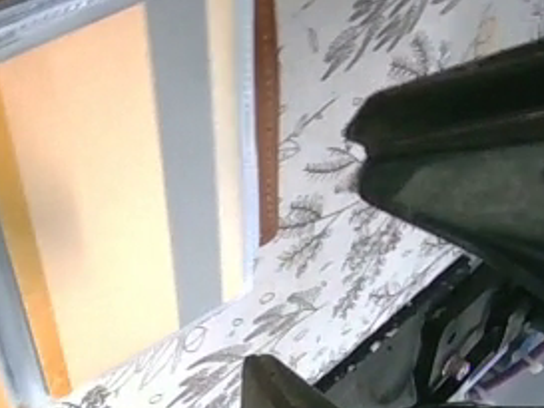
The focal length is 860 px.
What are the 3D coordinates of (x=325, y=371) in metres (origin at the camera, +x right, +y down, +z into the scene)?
(0.019, 0.064, 0.330)

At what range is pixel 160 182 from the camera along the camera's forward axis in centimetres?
17.4

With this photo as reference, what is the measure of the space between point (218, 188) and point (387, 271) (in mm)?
154

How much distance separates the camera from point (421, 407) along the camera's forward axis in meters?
0.41

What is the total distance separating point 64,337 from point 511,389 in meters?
0.38

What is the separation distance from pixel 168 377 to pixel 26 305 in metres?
0.09

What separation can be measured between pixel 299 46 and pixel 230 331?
88 millimetres

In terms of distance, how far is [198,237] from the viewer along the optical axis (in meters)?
0.19

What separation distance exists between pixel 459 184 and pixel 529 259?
0.086ft

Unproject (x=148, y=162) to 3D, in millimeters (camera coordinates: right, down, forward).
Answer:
(-25, -8, 168)

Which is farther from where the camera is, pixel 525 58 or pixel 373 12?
pixel 373 12

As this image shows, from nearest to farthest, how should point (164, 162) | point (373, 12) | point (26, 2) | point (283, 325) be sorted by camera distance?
1. point (26, 2)
2. point (164, 162)
3. point (373, 12)
4. point (283, 325)

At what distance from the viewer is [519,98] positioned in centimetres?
18.3

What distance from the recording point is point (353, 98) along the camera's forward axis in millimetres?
251

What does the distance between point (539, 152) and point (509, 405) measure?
1.237ft

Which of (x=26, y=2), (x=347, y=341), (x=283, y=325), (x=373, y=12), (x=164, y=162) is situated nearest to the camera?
(x=26, y=2)

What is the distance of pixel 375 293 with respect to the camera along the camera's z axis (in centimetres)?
33.1

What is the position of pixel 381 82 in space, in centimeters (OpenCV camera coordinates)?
(3.0, -3.5, 25.9)

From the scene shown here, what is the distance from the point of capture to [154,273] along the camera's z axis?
0.19 meters

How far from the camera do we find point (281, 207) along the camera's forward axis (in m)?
0.25

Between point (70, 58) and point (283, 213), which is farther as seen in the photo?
point (283, 213)

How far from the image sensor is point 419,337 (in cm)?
38.7
